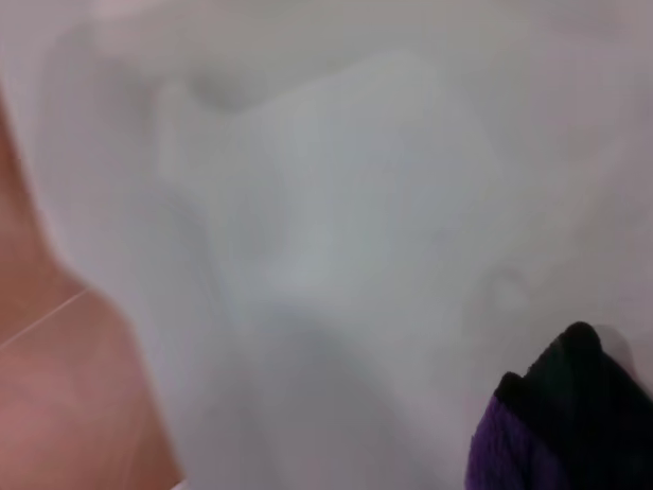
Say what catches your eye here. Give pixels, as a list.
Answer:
- purple rag (553, 430)

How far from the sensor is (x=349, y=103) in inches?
10.37

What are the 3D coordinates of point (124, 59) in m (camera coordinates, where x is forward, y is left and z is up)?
(0.307, 0.095, 0.088)

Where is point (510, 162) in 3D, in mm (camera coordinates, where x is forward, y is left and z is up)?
(239, -68, 31)

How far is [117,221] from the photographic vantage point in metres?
0.32

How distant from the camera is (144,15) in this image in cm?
30.0

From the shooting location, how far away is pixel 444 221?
250 millimetres

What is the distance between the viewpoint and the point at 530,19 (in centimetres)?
23.2

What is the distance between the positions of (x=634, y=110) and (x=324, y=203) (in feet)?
0.40

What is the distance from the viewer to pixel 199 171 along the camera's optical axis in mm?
297

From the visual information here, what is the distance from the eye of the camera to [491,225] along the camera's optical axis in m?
0.24

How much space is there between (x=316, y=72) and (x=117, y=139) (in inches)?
4.33

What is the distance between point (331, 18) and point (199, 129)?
0.258ft

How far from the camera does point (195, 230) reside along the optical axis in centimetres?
30.0
